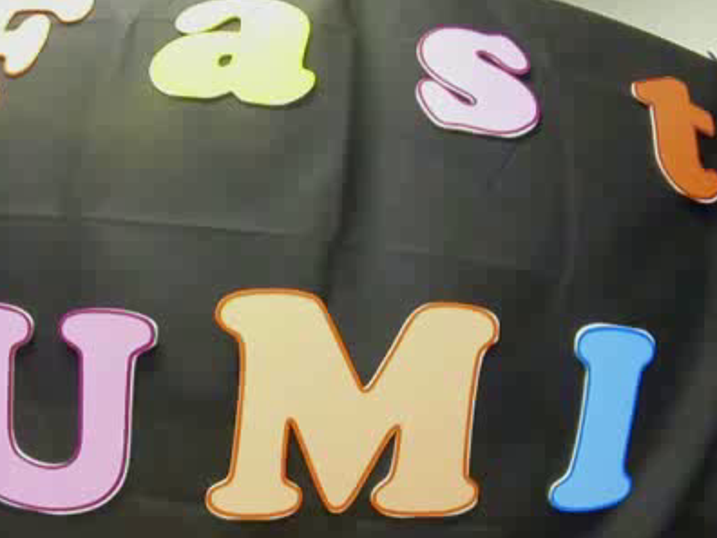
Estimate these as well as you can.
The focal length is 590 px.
Operator: Checking: how far is point x=229, y=419 from my camera right now?
Robot: 628 mm
Operator: Given 400 mm, is point x=87, y=361 nearer the camera than that? (yes/no)
Robot: No
Operator: What distance is there between point x=196, y=330 and point x=229, y=419?
Robot: 124 mm
Operator: From the camera's point of view, is point x=13, y=529 more than 1000 mm away? (yes/no)
Robot: No
Operator: Find the distance between point x=279, y=341 and the camera.
Robot: 658 mm
Operator: How far is point x=8, y=240 to point x=348, y=138?
Robot: 457 mm
Operator: how far is point x=13, y=529 from point x=87, y=361 in real life
Robot: 262 mm
Operator: depth of point x=348, y=138
Robot: 753 mm
